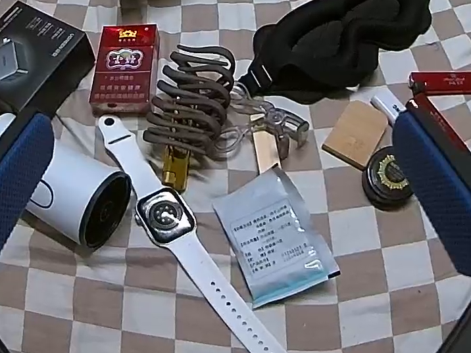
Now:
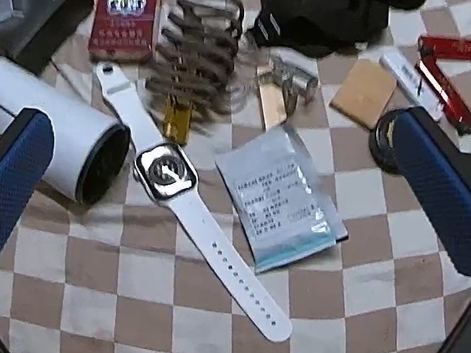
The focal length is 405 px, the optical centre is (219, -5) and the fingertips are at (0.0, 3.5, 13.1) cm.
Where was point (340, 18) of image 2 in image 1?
[330, 63]
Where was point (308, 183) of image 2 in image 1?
[300, 224]
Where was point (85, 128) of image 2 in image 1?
[88, 176]
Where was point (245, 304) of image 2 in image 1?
[244, 337]
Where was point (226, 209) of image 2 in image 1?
[223, 250]
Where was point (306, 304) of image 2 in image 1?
[302, 337]
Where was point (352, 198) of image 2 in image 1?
[346, 235]
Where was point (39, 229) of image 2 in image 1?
[48, 270]
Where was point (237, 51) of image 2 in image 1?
[230, 100]
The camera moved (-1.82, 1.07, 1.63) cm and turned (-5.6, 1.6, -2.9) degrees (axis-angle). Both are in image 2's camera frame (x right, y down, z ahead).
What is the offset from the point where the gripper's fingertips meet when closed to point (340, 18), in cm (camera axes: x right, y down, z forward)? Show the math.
Match in image 1: (330, 63)
Lens distortion: small
Corrected for the turn = (330, 63) rotated by (5.6, -1.6, 2.9) degrees = (314, 28)
Parallax in x = 314 - 340 = -26 px
Pixels from centre = 314 - 219 = 95 px
Depth = (focal length × move right - pixels from centre × move ahead) / parallax = (405 × (-1.82) - 95 × 1.63) / (-26) = (-737.1 - 154.85) / (-26) = -891.95 / (-26) = 34.3 cm
Right of the camera ≈ 10.6 cm
Down from the camera ≈ 1.9 cm
Offset = (right, down, depth) - fingertips = (10.6, 1.9, 34.3) - (0.0, 3.5, 13.1) = (10.6, -1.6, 21.2) cm
Would the fingertips close on that exact spot? no
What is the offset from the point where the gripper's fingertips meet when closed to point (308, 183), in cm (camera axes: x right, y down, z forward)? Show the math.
Match in image 1: (300, 224)
Lens distortion: significant, but it mostly cancels in the depth
Corrected for the turn = (300, 224) rotated by (5.6, -1.6, 2.9) degrees = (275, 177)
Parallax in x = 275 - 308 = -33 px
Pixels from centre = 275 - 219 = 56 px
Depth = (focal length × move right - pixels from centre × move ahead) / parallax = (405 × (-1.82) - 56 × 1.63) / (-33) = (-737.1 - 91.28) / (-33) = -828.38 / (-33) = 25.1 cm
Right of the camera ≈ 6.0 cm
Down from the camera ≈ 12.8 cm
Offset = (right, down, depth) - fingertips = (6.0, 12.8, 25.1) - (0.0, 3.5, 13.1) = (6.0, 9.3, 12.0) cm
Would the fingertips close on that exact spot? no
